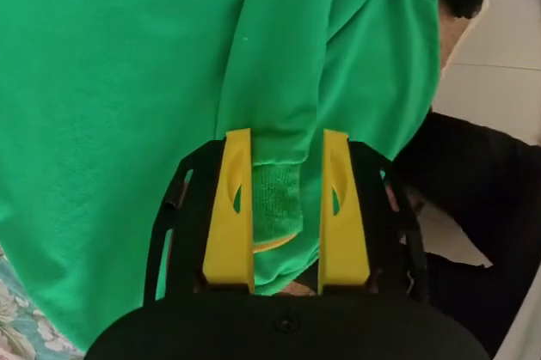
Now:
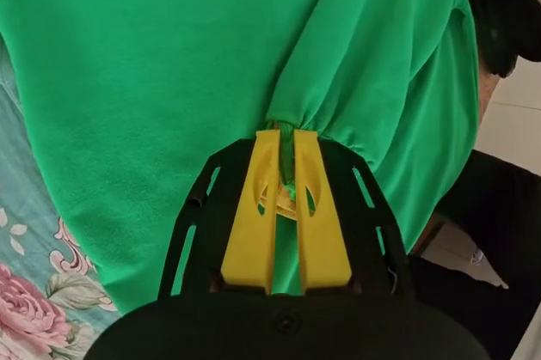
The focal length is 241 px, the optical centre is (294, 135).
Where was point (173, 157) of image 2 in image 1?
[85, 164]
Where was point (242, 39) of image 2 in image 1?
[157, 8]
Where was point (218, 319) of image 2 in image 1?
on the gripper
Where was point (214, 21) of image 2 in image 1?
out of view
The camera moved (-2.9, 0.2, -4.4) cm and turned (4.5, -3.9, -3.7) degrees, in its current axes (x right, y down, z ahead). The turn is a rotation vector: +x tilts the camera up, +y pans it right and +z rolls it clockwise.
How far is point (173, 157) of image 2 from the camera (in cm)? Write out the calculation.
Same point in image 1: (85, 164)
Lens distortion: too large to triangulate
Depth: about 15.9 cm
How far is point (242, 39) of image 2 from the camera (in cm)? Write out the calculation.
Same point in image 1: (157, 8)
Lens distortion: too large to triangulate
Depth: about 17.3 cm
